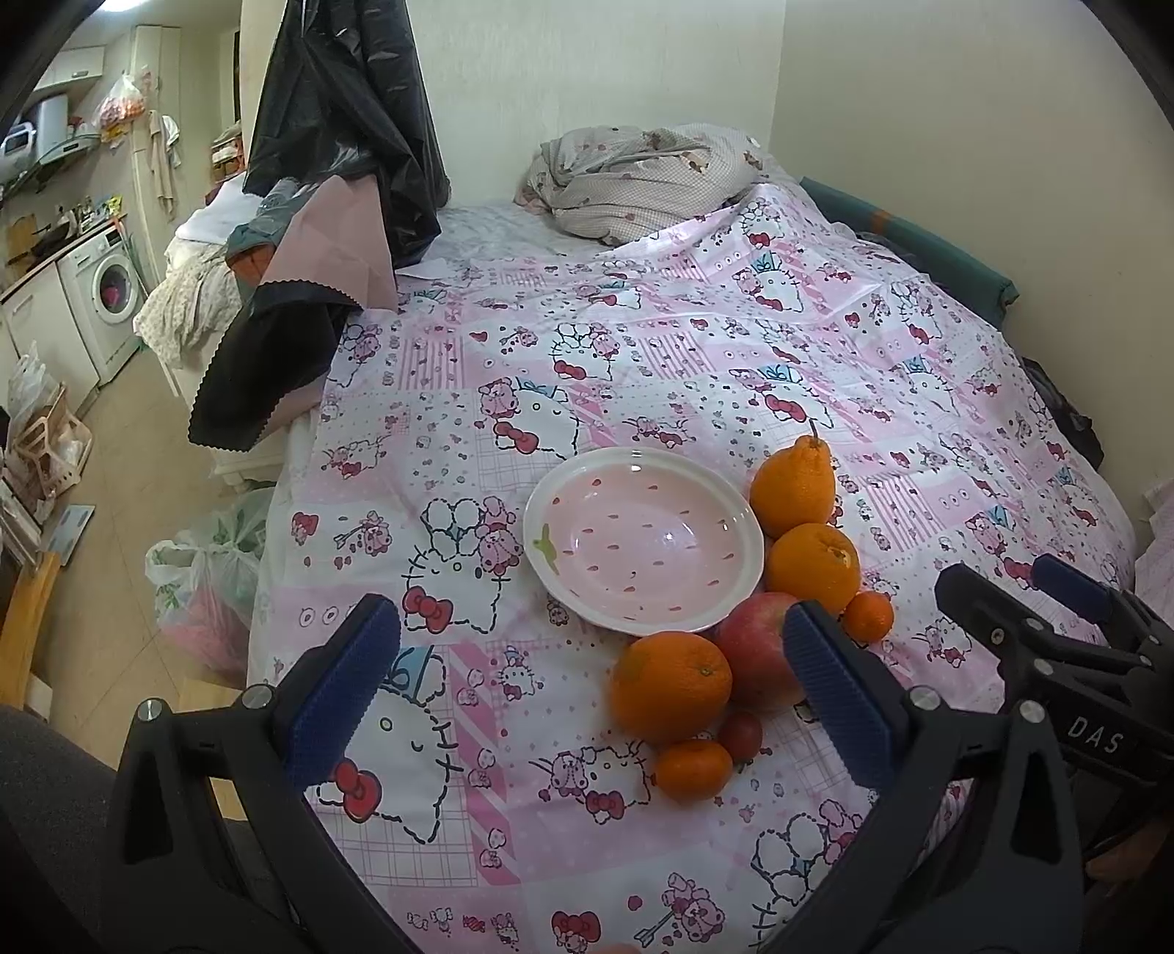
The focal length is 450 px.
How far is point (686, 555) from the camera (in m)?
0.38
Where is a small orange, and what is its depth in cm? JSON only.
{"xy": [670, 680], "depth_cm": 22.8}
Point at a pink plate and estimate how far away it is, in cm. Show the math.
Position in the image: (646, 541)
Endpoints: (525, 534), (763, 551)
Size in the image = sqrt((763 - 525)^2 + (551 - 534)^2) = 239 px
Real size: about 19.7 cm
Depth = focal length * real size / size in the image = 450 * 19.7 / 239 = 37.1 cm
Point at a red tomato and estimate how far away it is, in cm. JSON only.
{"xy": [739, 733], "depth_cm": 24.4}
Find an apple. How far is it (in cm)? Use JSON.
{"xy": [748, 637], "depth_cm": 25.5}
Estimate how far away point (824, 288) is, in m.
0.72
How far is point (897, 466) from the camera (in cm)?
45.8
